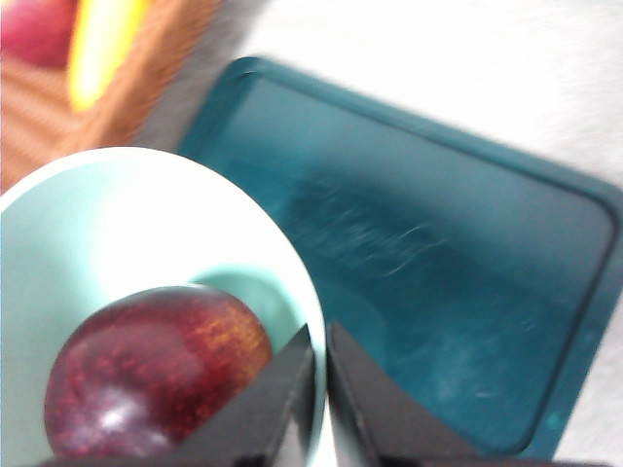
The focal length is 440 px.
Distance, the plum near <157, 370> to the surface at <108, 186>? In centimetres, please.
roughly 5.6 centimeters
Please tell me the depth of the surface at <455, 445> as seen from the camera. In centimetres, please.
roughly 6.9 centimeters
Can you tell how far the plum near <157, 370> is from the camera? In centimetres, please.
roughly 11.2 centimeters
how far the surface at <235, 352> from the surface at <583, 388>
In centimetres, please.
roughly 18.8 centimeters
